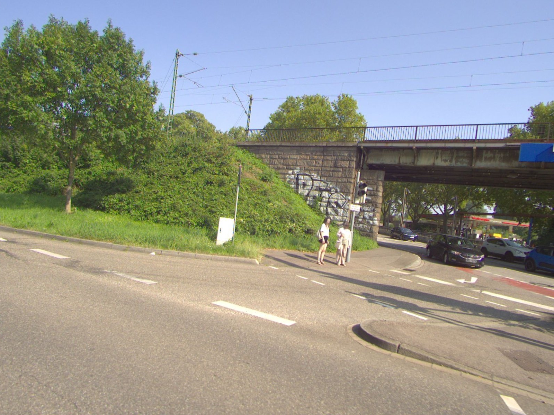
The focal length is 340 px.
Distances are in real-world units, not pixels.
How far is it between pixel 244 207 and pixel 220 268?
818 cm

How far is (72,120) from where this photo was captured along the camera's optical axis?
13.9 m

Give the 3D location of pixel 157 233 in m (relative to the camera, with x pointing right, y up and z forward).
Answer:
(-4.27, -0.92, 12.33)

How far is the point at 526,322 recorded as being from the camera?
6828mm

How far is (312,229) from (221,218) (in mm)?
4514

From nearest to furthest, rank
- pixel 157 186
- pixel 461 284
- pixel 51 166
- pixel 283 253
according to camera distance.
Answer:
1. pixel 461 284
2. pixel 283 253
3. pixel 157 186
4. pixel 51 166

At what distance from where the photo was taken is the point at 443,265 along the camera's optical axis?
16542mm

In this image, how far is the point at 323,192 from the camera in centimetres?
2329

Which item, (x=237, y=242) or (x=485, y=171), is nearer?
(x=237, y=242)

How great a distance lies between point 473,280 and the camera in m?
12.3

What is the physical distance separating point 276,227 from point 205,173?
685cm

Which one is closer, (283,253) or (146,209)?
(283,253)

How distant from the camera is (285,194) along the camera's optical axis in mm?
22902

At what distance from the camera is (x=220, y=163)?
21.5 metres

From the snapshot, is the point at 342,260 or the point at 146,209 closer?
the point at 342,260

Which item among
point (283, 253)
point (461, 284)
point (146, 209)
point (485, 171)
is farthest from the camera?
point (485, 171)

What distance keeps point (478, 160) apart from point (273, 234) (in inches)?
512

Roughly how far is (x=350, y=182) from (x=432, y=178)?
969 centimetres

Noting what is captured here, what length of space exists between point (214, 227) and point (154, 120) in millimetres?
5815

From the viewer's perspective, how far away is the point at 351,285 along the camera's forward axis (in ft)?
29.4

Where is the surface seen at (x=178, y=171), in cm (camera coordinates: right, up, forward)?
(-596, 213, 2093)

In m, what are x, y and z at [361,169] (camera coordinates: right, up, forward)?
(5.70, 2.48, 23.01)

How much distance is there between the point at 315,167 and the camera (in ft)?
77.8
